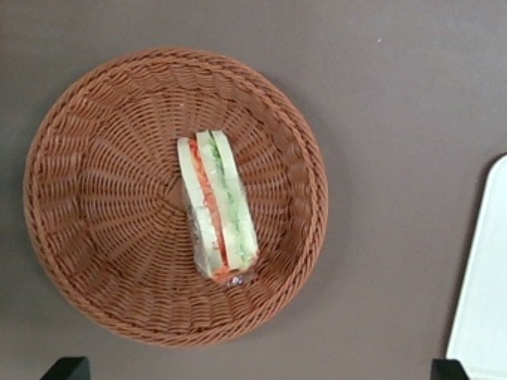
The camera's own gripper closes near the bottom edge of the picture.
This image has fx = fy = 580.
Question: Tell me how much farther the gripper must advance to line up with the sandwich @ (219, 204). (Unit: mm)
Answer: 353 millimeters in the pointing direction.

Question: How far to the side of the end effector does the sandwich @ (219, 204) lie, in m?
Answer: Looks like 0.064 meters left.

